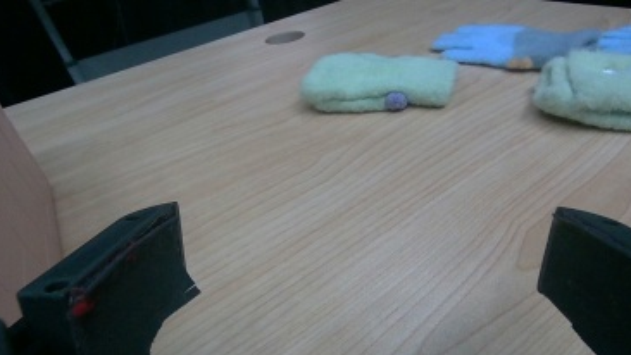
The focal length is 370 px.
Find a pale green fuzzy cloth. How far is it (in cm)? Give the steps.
Position in the image: (349, 81)
Edge pixels: (302, 82), (452, 82)
Size in pixels = 452 - 302 = 150 px
Actual size: about 10.7 cm
Distance from the camera = focal length * actual size / size in pixels = 370 * 10.7 / 150 = 26.4 cm
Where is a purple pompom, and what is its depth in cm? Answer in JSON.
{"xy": [397, 100], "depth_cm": 26.1}
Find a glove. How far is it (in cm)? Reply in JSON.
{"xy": [509, 47], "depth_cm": 30.5}
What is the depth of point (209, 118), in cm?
30.3
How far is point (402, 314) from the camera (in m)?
0.142
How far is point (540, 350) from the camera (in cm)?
12.5
